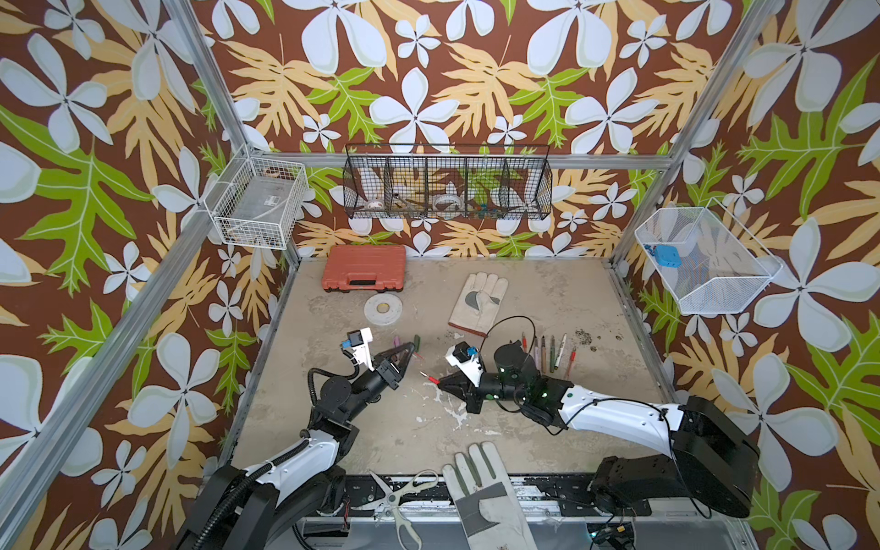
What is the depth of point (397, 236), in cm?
118.6
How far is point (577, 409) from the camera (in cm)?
56.3
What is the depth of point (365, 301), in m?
1.102
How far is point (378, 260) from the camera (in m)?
1.173
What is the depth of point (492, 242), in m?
1.207
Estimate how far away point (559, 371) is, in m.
0.956
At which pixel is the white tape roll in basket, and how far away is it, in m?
(450, 204), 1.092 m
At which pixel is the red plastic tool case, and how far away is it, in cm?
(380, 268), 116.1 cm
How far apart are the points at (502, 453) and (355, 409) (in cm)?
38.5
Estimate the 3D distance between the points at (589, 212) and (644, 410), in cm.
77.9
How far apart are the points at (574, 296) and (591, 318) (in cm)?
9.6
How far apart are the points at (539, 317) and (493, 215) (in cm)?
35.8
